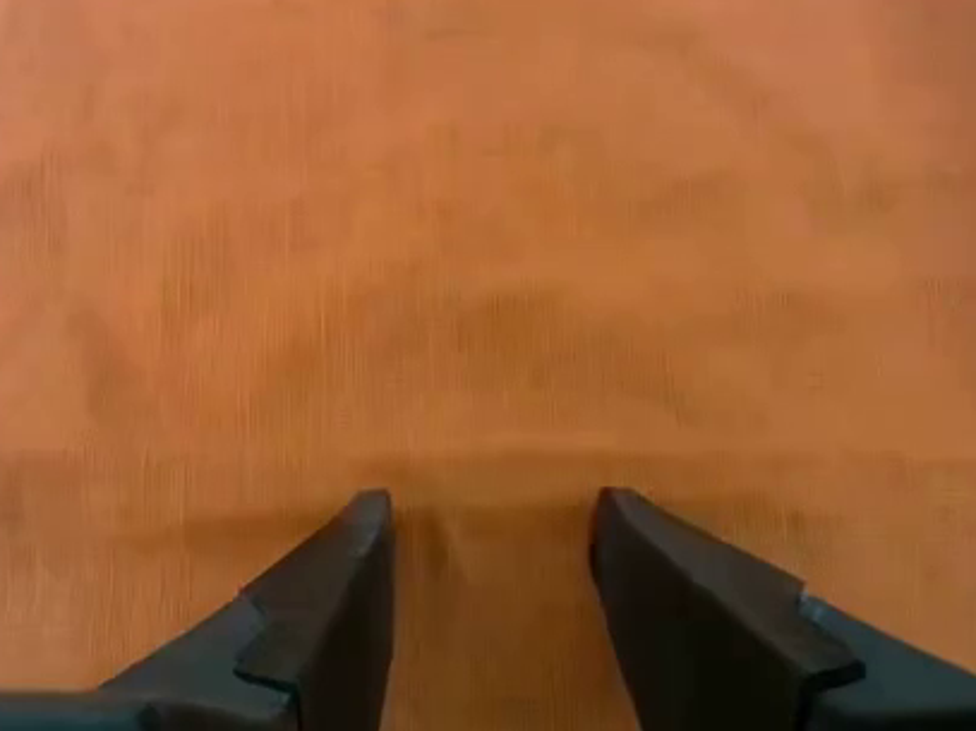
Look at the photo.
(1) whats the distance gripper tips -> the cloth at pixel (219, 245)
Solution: around 65mm
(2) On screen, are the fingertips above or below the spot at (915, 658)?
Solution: above
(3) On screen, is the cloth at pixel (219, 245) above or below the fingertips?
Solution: above
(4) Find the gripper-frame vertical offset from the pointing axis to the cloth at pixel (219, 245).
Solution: up 37mm
